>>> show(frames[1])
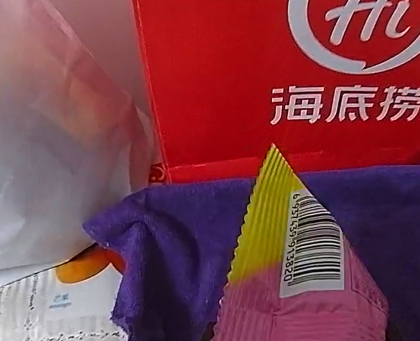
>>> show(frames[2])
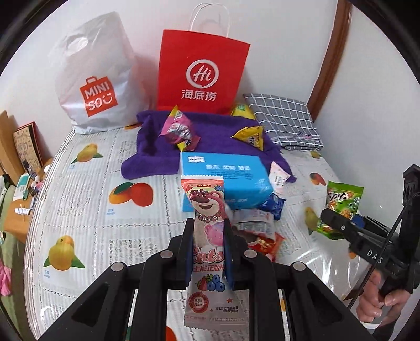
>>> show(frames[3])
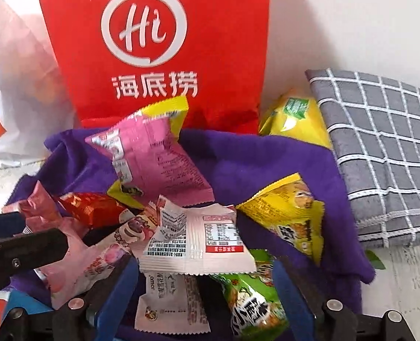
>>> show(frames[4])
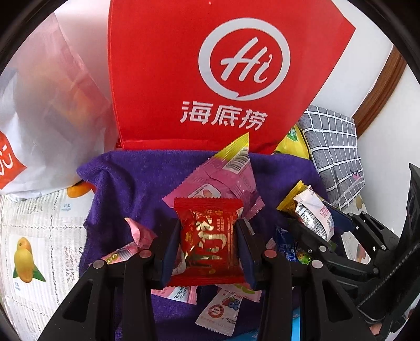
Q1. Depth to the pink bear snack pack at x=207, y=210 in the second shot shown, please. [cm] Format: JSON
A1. {"answer_cm": 10.8}

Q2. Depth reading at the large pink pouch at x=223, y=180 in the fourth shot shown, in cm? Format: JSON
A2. {"answer_cm": 13.4}

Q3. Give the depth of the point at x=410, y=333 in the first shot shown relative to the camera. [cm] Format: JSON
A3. {"answer_cm": 20.1}

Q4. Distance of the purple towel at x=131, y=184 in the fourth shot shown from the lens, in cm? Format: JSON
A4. {"answer_cm": 17.5}

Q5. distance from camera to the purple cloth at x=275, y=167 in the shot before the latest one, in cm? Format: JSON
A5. {"answer_cm": 23.6}

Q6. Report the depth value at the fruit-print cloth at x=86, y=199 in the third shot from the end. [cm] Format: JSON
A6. {"answer_cm": 23.3}

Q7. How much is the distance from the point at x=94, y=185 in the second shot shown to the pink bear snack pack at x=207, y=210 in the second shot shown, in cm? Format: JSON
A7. {"answer_cm": 26.3}

